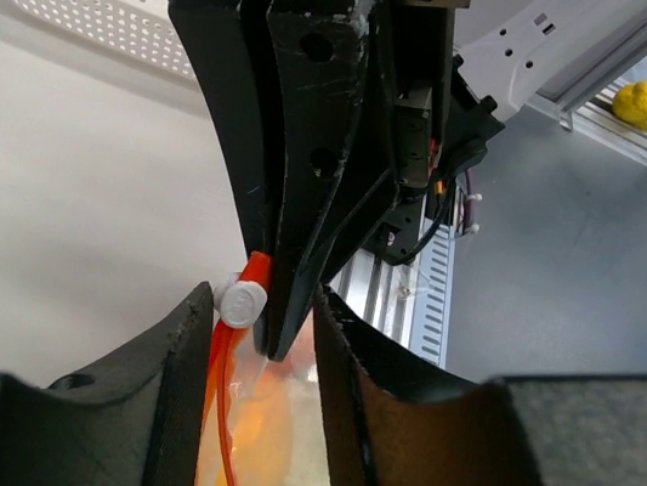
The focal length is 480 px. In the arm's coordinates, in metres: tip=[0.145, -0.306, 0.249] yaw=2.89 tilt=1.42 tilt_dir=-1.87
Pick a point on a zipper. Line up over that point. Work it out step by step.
Zipper: pixel (242, 303)
Going straight down, the gripper lands at: (257, 298)
Offset right in the picture ≈ -0.005 m
Offset up in the picture ≈ -0.001 m
Picture right, in the arm's axes = (cos(yaw), sin(yaw)) = (cos(2.89), sin(2.89)) = (-0.969, 0.249)
Picture up, in the arm's axes = (-sin(yaw), cos(yaw)) = (-0.249, -0.969)
Move = offset right * picture right + offset up * picture up = -0.005 * (-0.969, 0.249) + (-0.001) * (-0.249, -0.969) = (0.005, 0.000) m
Target = tip + move = (0.145, -0.306) + (0.005, 0.000) = (0.150, -0.306) m
Length of the move = sqrt(0.005^2 + 0.000^2) = 0.005 m
Lined up already (within 0.02 m)? 0.005 < 0.02, so yes
